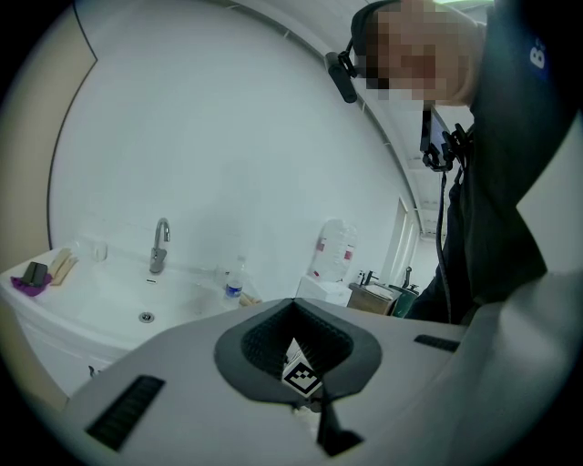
<question>Of the spot at pixel x=333, y=251 and the spot at pixel x=385, y=307, which sits deeper in the scene?</question>
<answer>the spot at pixel x=385, y=307</answer>
<question>Estimate, in the real 3D scene, the distance from the spot at pixel x=333, y=251 to the spot at pixel x=350, y=189.</question>
<answer>638mm</answer>
<question>What's the range from the camera to the spot at pixel x=308, y=154?</question>
<answer>867mm</answer>
<question>please estimate depth for the spot at pixel x=392, y=195</question>
<answer>1815mm</answer>
<question>How far off is the spot at pixel x=280, y=260 from whoever took this picture?</question>
<answer>892mm</answer>
<question>Measure how far the spot at pixel x=280, y=260 and the spot at pixel x=308, y=154 are from each other.</question>
<answer>753mm</answer>
